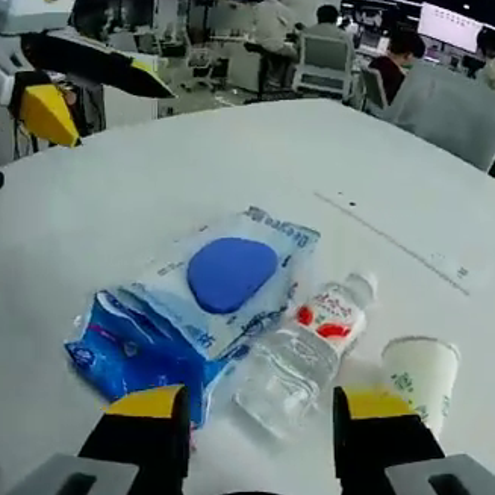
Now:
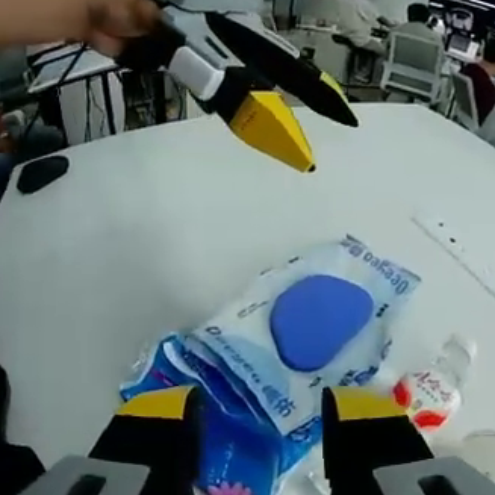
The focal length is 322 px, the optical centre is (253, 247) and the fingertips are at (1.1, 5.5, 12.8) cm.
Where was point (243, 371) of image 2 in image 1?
[167, 313]
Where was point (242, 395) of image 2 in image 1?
[168, 334]
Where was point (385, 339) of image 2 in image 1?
[291, 283]
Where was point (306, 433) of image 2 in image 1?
[228, 359]
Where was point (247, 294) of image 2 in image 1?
[164, 257]
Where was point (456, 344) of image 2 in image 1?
[356, 276]
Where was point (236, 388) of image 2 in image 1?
[163, 329]
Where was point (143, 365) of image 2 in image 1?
[82, 320]
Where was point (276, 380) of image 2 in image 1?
[196, 321]
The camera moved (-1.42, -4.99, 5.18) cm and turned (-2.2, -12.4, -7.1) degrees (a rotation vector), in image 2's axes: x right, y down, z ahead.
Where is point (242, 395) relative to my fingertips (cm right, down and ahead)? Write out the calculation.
In image 1: (168, 334)
Lens distortion: too large to triangulate
Estimated depth: about 20.2 cm
Right of the camera: about -0.7 cm
Down from the camera: about 10.1 cm
From the fingertips = (right, down, depth) - fingertips = (-0.7, 10.1, 20.2) - (1.1, 5.5, 12.8) = (-1.8, 4.6, 7.4) cm
Would closing now pinch that exact spot? no
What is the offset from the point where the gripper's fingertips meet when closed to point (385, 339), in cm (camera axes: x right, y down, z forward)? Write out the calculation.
In image 1: (291, 283)
Lens distortion: too large to triangulate
Estimated depth: about 26.4 cm
Right of the camera: about 11.9 cm
Down from the camera: about 8.3 cm
From the fingertips = (right, down, depth) - fingertips = (11.9, 8.3, 26.4) - (1.1, 5.5, 12.8) = (10.8, 2.8, 13.6) cm
Would closing now pinch that exact spot? no
